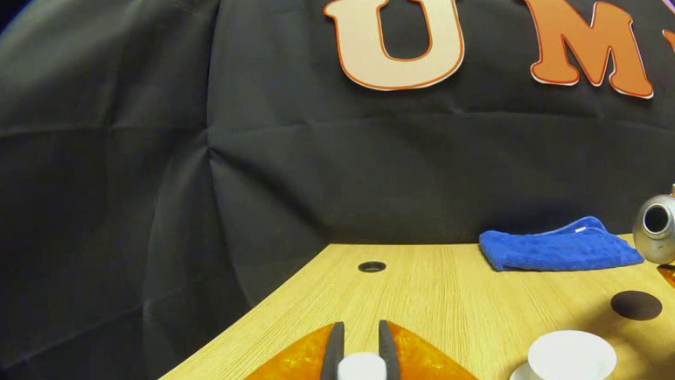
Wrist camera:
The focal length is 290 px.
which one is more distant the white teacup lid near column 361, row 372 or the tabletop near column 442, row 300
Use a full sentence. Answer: Between the white teacup lid near column 361, row 372 and the tabletop near column 442, row 300, the one lying at greater depth is the tabletop.
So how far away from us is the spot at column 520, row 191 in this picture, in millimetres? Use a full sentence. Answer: From where the picture was taken, the spot at column 520, row 191 is about 527 mm away.
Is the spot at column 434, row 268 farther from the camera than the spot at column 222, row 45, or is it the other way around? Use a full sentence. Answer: Depth comparison of the spot at column 434, row 268 and the spot at column 222, row 45: the farther is the spot at column 222, row 45.
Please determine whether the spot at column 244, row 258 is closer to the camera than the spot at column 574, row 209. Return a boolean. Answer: False
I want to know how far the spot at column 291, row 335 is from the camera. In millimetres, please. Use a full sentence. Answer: The camera sees the spot at column 291, row 335 at a depth of 306 mm.
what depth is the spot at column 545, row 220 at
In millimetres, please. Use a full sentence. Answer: From where the picture was taken, the spot at column 545, row 220 is about 519 mm away.
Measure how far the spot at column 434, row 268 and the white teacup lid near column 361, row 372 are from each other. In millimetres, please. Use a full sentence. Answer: Measured point to point, the spot at column 434, row 268 and the white teacup lid near column 361, row 372 are 475 mm apart.
